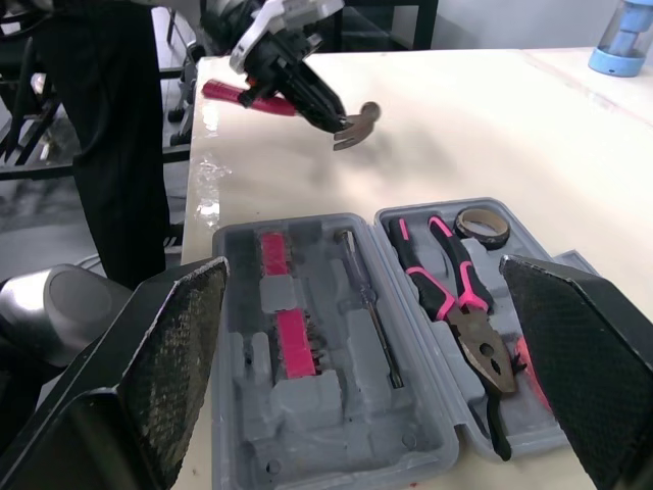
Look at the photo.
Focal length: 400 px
(1) If you measured from the camera, how much farther would the surface at [435, 130] be than the surface at [306, 225]? Use a full sentence.
Solution: The difference in camera distance, the surface at [435, 130] minus the surface at [306, 225], is 161 mm.
(2) Determine whether the surface at [566, 404] is positioned farther from the camera than the surface at [253, 66].
Solution: No.
(3) Depth order question: does the surface at [556, 275] come after the surface at [428, 243] going away from the camera?
Solution: No.
(4) Depth estimate for the surface at [258, 244], please. Use a full sentence.
Solution: Relative to the camera, the surface at [258, 244] sits at a depth of 306 mm.
(5) Not the pixel distance, the real one: how far is the surface at [306, 225] from the surface at [566, 404]? Use a full sentence.
Solution: The surface at [306, 225] and the surface at [566, 404] sit about 255 mm from each other.
